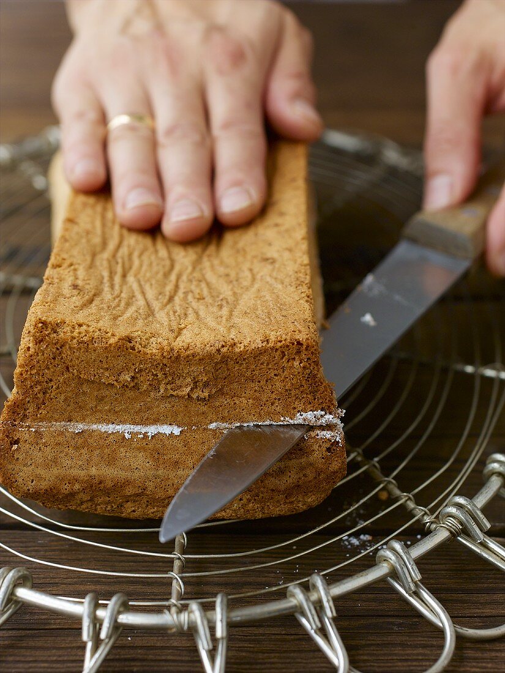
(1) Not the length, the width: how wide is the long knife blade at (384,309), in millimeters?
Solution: Just about 25mm.
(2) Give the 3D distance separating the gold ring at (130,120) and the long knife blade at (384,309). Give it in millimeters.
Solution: I get 131mm.
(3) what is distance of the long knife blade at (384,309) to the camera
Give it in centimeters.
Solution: 38.2cm or so.
